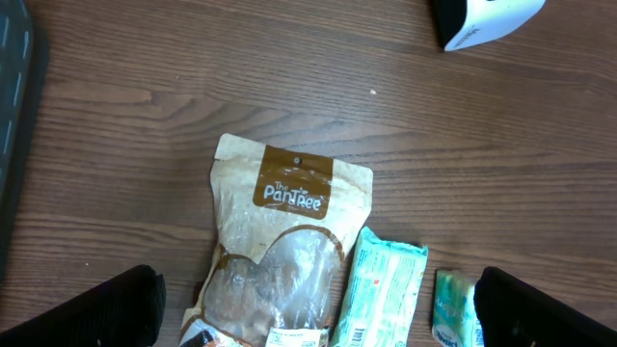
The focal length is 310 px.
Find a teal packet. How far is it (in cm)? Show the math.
Position in the image: (388, 266)
Edge pixels: (348, 286), (416, 303)
Size in pixels = sqrt((416 - 348)^2 + (303 - 286)^2) = 70 px
True size: about 7.2 cm
Depth = focal length * true size / size in pixels = 310 * 7.2 / 70 = 31.9 cm
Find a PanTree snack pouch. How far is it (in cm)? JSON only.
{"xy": [294, 197], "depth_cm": 28.7}
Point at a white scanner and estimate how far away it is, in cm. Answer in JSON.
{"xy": [474, 20], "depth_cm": 28.7}
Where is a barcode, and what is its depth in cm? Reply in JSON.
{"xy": [359, 332], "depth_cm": 30.3}
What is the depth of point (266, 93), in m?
0.311
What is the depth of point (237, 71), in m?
0.306
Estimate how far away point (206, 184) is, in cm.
30.1
